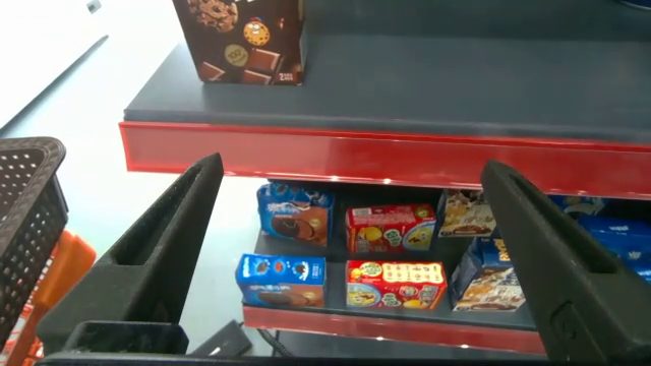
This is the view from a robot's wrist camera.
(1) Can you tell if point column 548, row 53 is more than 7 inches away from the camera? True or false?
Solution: true
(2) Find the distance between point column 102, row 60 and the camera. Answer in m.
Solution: approximately 1.993 meters
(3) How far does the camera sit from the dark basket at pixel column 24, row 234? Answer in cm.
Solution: approximately 27.9 centimeters
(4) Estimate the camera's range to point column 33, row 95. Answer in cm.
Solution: approximately 174.5 centimeters
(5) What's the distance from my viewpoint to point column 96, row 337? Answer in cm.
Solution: approximately 6.1 centimeters
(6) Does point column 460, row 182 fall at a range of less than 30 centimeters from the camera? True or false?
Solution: true
